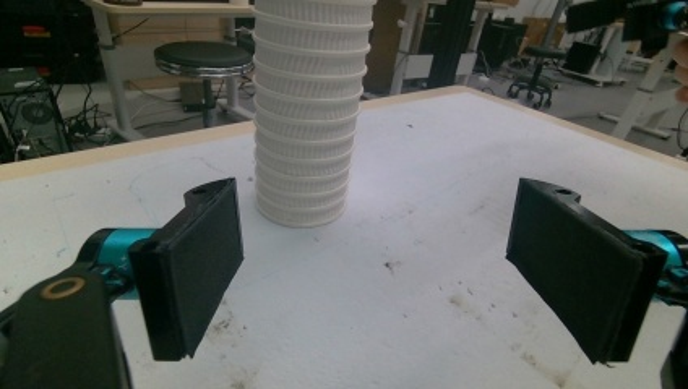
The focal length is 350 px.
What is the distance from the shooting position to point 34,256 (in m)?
0.225

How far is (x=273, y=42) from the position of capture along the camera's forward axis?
0.695 ft

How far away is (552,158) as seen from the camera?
1.524 feet

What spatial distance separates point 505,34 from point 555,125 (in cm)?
341.9

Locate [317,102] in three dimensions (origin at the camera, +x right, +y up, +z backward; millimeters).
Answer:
(-17, 59, -226)

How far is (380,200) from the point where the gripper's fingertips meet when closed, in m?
0.217

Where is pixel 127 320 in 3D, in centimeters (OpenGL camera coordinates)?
(-12.1, -7.0, -19.5)

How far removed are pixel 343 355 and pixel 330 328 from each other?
1.9 cm

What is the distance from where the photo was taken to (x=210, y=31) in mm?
1949

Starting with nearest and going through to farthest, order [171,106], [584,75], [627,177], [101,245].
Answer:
[101,245]
[627,177]
[171,106]
[584,75]

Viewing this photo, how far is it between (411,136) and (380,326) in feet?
1.007

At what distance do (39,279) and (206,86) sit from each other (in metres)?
1.206

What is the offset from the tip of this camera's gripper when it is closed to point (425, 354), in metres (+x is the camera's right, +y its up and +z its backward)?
(0.037, -0.083, -0.086)

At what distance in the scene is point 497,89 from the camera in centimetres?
325.9

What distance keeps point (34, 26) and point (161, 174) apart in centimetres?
248.6

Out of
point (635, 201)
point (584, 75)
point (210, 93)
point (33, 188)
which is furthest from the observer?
point (584, 75)

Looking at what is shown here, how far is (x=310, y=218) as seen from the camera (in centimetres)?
27.8

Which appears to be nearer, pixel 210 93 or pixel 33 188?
pixel 33 188

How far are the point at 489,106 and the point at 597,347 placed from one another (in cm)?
62.9

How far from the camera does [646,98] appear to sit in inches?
87.69

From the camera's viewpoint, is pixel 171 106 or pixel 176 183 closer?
pixel 176 183

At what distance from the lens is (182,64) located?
109.5 cm

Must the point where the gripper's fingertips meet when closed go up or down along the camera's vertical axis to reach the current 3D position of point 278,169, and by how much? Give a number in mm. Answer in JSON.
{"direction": "up", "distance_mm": 26}

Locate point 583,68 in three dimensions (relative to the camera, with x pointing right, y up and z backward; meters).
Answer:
(2.891, 1.524, -4.226)

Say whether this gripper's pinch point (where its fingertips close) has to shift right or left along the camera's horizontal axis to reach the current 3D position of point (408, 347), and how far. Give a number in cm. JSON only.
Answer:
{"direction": "right", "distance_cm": 2.7}

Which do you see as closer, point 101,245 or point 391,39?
point 101,245

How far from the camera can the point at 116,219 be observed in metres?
0.263
